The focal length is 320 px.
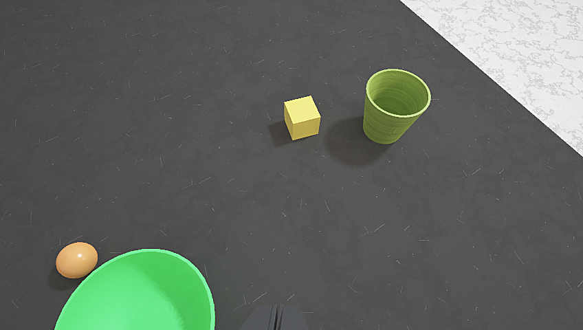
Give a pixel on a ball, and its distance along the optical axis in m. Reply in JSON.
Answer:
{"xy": [76, 260], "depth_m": 0.347}

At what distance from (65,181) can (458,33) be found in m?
1.996

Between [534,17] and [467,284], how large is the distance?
7.140 ft

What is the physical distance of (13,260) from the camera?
38.2 centimetres

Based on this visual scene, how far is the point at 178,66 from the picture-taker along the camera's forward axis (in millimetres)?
547

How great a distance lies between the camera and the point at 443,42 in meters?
0.587

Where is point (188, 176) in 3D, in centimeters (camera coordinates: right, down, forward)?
(-14.5, 1.6, 44.2)

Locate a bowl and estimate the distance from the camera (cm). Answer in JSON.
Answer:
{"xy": [141, 295], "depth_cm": 35.9}

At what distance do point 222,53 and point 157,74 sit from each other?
11.6 cm

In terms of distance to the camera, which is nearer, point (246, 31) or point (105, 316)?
point (105, 316)

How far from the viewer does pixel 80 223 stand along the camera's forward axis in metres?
0.406

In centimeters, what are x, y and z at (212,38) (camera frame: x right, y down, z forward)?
(-14.5, -23.3, 58.3)

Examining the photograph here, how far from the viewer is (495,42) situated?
1751mm

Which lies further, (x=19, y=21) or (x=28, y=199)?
(x=19, y=21)

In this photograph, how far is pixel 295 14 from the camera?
0.622 meters

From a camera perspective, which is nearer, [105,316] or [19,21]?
[105,316]

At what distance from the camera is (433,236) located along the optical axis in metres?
0.405

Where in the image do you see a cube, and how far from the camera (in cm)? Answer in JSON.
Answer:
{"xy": [302, 117], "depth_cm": 44.4}

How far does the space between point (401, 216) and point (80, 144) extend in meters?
0.469

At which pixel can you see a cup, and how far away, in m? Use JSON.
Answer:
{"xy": [394, 100], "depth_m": 0.474}

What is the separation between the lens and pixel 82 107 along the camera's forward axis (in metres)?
0.499
